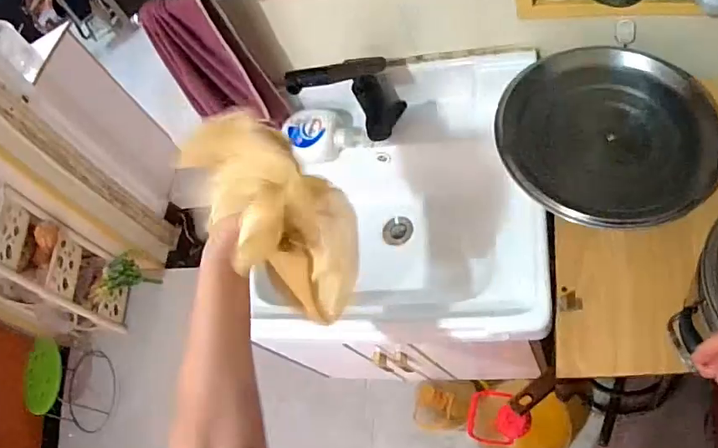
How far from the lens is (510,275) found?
717 mm

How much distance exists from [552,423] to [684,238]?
641mm

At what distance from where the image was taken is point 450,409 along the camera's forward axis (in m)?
1.108

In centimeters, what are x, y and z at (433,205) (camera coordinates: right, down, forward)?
(14.8, -3.8, 102.1)

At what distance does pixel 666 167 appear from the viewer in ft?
1.997

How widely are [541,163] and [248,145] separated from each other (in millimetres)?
399

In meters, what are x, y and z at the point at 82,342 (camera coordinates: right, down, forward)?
(-1.211, 0.461, 1.927)

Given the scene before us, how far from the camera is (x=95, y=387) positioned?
1.916 meters

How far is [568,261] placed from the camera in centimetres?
69.1

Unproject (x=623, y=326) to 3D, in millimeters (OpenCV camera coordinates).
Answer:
(354, 140, 622)

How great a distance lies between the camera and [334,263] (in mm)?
505

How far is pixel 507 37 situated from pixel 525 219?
319 mm

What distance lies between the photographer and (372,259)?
1.033 m

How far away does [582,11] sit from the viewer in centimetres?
70.8

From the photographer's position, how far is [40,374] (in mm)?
1550
